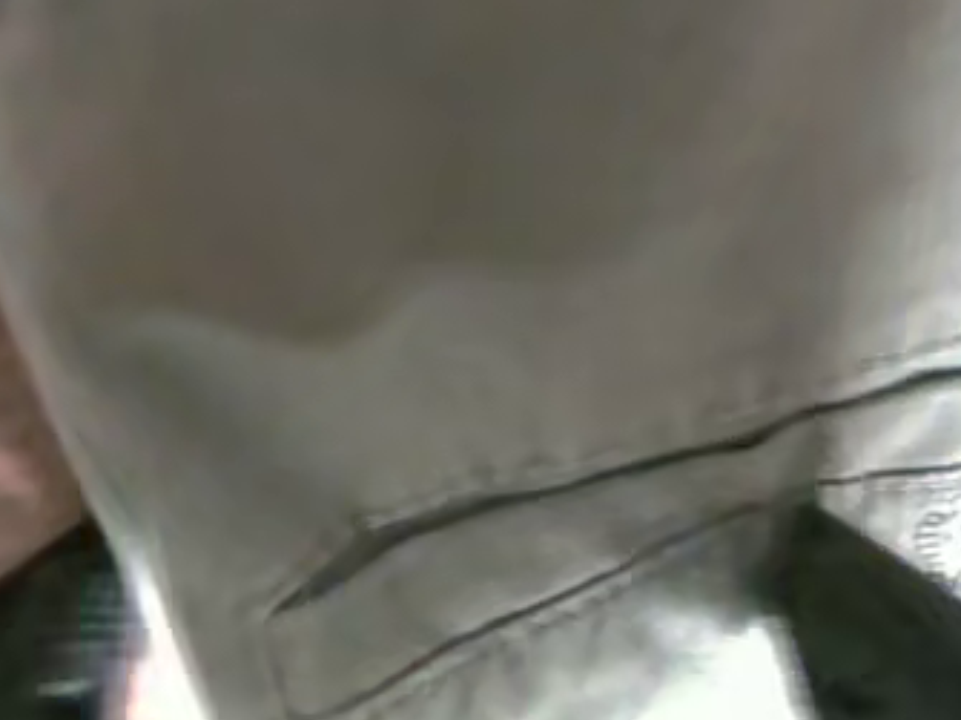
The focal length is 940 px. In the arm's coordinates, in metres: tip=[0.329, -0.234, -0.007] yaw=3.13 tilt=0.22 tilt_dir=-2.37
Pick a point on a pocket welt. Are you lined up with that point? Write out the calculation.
Pocket welt: pixel (520, 555)
Where the gripper would land: (442, 549)
Offset right in the image: about 0.008 m
Offset up in the image: about -0.001 m
Image right, in the arm's axes = (cos(yaw), sin(yaw)) = (cos(3.13), sin(3.13)) = (-1.000, 0.012)
Image up, in the arm's axes = (-sin(yaw), cos(yaw)) = (-0.012, -1.000)
Move = offset right * image right + offset up * image up = 0.008 * (-1.000, 0.012) + (-0.001) * (-0.012, -1.000) = (-0.008, 0.001) m
New position = tip + move = (0.329, -0.234) + (-0.008, 0.001) = (0.321, -0.233) m
Distance to move = sqrt((-0.008)^2 + 0.001^2) = 0.008 m
Lined up (within 0.02 m)? 0.008 < 0.02, so yes
